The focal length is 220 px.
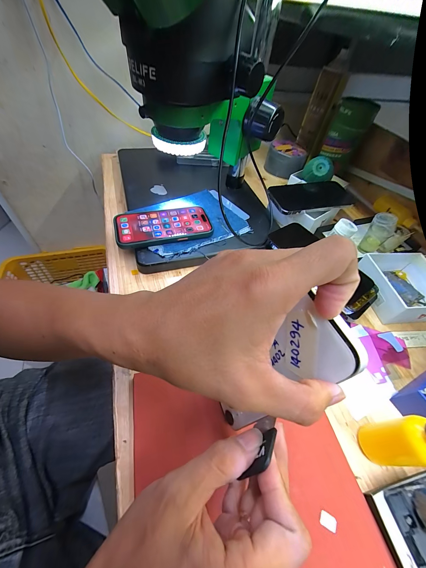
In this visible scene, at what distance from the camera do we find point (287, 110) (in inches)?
22.74

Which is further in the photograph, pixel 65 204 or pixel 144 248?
pixel 65 204

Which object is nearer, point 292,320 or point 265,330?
point 265,330

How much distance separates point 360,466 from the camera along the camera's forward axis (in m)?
0.222

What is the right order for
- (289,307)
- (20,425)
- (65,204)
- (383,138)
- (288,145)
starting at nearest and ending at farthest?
1. (289,307)
2. (20,425)
3. (383,138)
4. (288,145)
5. (65,204)

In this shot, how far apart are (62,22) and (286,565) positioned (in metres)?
0.769

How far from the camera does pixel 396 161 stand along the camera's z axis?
1.426 ft

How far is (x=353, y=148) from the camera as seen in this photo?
48.4 cm

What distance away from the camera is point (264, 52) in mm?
306

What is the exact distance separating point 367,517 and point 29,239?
3.236ft

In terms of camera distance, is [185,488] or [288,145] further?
[288,145]

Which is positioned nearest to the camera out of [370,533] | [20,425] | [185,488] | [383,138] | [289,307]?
[289,307]

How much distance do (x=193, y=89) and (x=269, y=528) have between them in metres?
0.341

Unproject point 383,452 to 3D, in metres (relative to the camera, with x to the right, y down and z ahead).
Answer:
(0.156, 0.154, 0.206)

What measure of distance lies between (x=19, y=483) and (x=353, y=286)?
0.434 meters

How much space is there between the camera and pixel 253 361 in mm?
112

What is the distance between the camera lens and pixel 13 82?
0.444 m

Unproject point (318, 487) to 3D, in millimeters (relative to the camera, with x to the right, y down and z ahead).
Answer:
(95, 184, 203)

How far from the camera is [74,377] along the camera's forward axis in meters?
0.348

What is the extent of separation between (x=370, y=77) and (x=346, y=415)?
0.825 m

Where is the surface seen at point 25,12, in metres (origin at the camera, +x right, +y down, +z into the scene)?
(-0.294, -0.424, 0.352)

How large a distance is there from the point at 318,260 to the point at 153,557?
0.567 feet

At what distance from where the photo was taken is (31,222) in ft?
2.239
